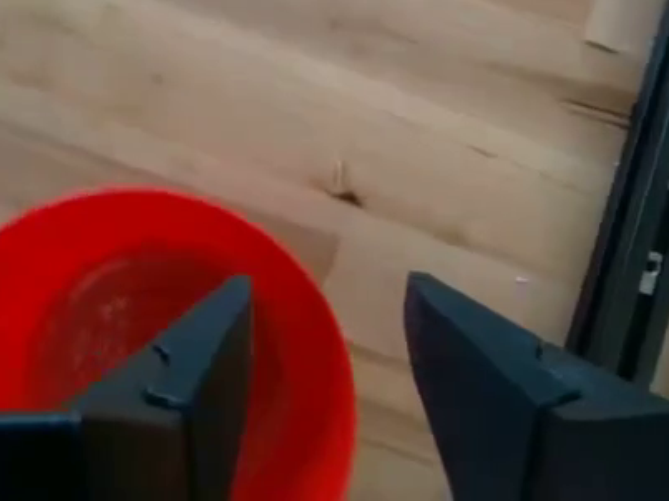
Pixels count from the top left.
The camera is 190 millimeters above the tabletop.
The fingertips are 81 millimeters off the tabletop.
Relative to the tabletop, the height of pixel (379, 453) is 0 millimeters.
